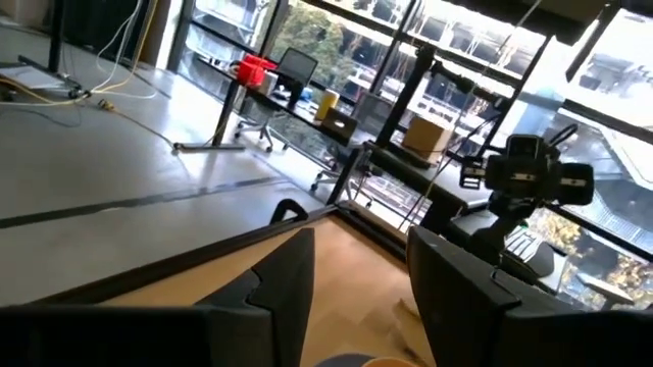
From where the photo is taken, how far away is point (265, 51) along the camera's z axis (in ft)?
12.60

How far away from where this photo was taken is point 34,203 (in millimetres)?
1647

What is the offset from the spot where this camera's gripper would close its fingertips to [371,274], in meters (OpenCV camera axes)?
(0.081, 0.170, 0.599)

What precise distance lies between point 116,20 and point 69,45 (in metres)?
0.69

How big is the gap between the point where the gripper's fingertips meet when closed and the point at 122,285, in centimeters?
42.7

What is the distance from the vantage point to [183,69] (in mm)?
4418

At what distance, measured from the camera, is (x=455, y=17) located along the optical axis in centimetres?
302.8

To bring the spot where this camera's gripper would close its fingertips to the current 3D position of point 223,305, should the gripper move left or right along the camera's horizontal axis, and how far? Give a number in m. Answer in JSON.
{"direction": "left", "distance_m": 0.029}

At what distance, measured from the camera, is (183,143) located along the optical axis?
9.621ft

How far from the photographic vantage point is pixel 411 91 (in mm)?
1208

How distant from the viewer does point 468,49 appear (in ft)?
9.93

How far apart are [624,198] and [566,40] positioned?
4.558 ft

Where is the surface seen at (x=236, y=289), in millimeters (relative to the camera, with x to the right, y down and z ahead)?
(-18, 20, 65)

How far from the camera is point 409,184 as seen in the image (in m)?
1.15

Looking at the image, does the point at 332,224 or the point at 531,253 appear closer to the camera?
the point at 332,224

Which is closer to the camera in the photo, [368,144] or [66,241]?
[368,144]

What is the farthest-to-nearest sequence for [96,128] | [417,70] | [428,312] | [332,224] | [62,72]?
[62,72] → [96,128] → [417,70] → [332,224] → [428,312]

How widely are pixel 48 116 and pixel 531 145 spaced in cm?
307.3

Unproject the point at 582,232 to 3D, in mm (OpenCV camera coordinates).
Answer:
(2202, 402, 2850)

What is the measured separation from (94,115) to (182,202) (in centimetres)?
130.0

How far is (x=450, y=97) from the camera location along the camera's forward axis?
2852 millimetres

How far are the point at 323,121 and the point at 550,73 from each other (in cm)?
132.6

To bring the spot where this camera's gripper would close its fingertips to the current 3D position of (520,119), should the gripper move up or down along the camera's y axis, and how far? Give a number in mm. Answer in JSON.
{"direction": "up", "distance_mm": 221}

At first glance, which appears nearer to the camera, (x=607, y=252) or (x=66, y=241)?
(x=66, y=241)

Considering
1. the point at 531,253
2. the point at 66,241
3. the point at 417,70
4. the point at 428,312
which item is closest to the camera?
the point at 428,312

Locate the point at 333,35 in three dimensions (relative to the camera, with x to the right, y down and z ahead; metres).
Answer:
(0.038, -1.650, 3.575)

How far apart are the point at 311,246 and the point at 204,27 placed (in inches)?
188.79
